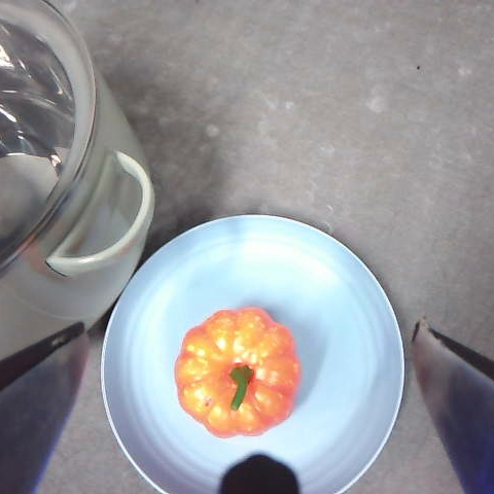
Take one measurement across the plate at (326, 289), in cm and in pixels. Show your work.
Real span ~ 20.0 cm
Endpoints: (102, 354), (402, 354)
Span in pixels = 402 - 102 = 300 px
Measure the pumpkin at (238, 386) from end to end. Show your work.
Real span ~ 7.3 cm
Endpoints: (233, 309), (242, 434)
Span in pixels = sqrt((242 - 233)**2 + (434 - 309)**2) = 125 px
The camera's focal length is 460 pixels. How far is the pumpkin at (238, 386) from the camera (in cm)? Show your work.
Depth = focal length * real span / span in pixels = 460 * 7.3 / 125 = 26.9 cm
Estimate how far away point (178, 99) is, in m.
0.421
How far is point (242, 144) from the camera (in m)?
0.401
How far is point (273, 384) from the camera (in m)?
0.273
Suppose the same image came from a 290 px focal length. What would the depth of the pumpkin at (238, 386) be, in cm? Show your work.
Depth = focal length * real span / span in pixels = 290 * 7.3 / 125 = 16.9 cm
